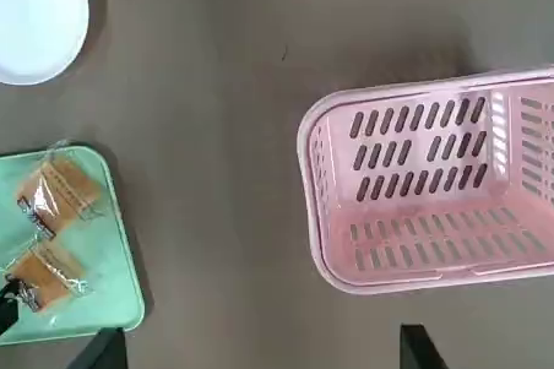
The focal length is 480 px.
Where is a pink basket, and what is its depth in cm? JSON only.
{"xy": [459, 182], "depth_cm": 58.8}
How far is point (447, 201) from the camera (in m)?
0.59
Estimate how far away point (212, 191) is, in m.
0.61
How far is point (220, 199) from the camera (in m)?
0.61
